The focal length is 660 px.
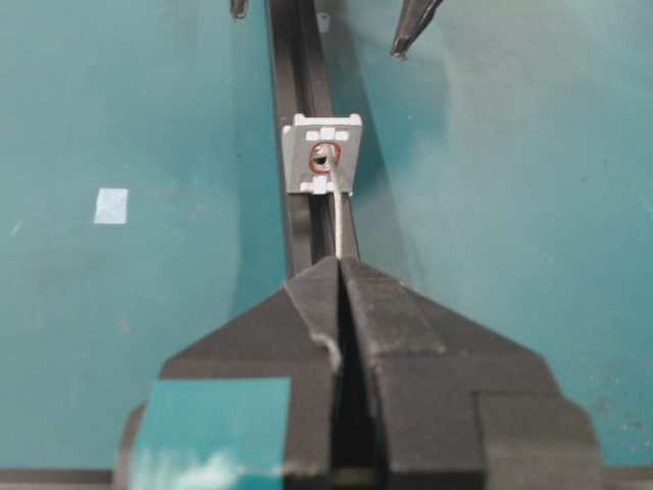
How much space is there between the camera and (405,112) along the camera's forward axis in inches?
11.81

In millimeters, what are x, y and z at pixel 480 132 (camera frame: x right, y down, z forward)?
(71, -55, 297)

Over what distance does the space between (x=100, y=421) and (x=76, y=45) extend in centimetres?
18.9

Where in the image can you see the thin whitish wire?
[336,218]

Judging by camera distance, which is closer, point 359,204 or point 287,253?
point 287,253

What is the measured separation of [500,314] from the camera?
0.232m

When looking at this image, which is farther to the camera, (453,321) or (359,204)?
(359,204)

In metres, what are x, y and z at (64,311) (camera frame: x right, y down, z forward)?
(-0.082, 0.018, 0.211)

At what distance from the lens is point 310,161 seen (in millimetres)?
195

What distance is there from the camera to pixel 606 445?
0.203 m

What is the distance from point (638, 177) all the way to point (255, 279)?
0.583ft

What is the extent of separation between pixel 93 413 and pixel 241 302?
0.058 meters

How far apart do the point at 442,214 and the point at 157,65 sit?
145 mm

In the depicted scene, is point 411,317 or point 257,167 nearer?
point 411,317

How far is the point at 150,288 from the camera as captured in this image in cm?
22.0

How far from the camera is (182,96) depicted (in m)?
0.287

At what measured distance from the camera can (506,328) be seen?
0.228m

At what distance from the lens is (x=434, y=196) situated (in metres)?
0.266
